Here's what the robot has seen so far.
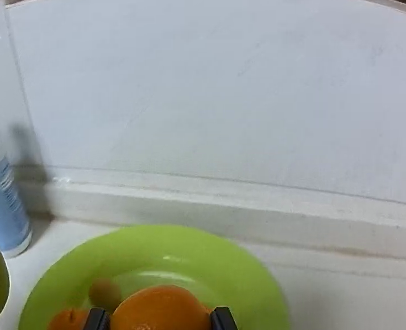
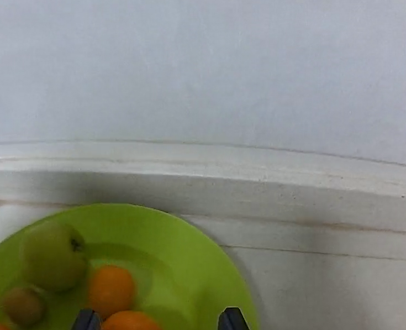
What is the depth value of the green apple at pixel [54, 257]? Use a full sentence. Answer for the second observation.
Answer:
From the lens, the green apple at pixel [54, 257] is about 19.8 cm away.
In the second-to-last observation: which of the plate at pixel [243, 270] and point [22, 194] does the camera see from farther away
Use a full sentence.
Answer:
Between the plate at pixel [243, 270] and point [22, 194], the greater distance from the camera belongs to point [22, 194].
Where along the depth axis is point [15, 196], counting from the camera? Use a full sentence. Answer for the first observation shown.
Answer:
Point [15, 196] sits 30.4 cm from the camera.
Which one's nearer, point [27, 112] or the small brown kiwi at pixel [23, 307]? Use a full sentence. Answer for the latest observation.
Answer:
Point [27, 112] and the small brown kiwi at pixel [23, 307] differ in depth, and the closer of them is the small brown kiwi at pixel [23, 307].
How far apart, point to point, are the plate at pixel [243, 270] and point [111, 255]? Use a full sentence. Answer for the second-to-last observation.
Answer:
The distance of the plate at pixel [243, 270] from point [111, 255] is about 12.5 cm.
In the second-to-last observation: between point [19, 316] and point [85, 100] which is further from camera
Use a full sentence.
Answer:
Comparing point [19, 316] with point [85, 100], the object at greater depth is point [85, 100].
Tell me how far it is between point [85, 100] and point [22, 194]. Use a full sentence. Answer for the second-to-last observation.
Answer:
Measured in 3D, the distance from point [85, 100] to point [22, 194] is 15.3 cm.
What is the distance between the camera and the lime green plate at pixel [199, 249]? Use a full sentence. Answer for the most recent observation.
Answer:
Seen from the camera, the lime green plate at pixel [199, 249] lies at a depth of 23.5 cm.
